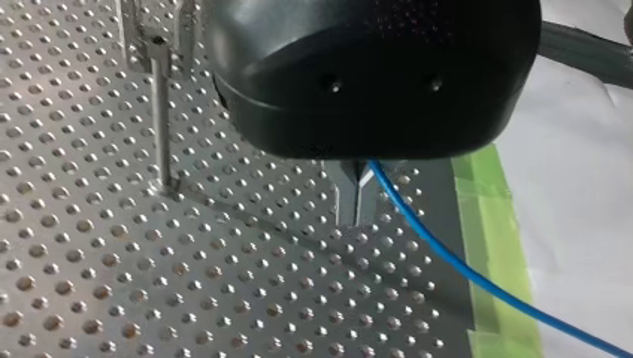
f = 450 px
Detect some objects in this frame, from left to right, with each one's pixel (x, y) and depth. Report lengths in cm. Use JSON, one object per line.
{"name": "green tape", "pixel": [488, 221], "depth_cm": 36.5}
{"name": "white sheet", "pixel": [566, 149], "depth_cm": 44.1}

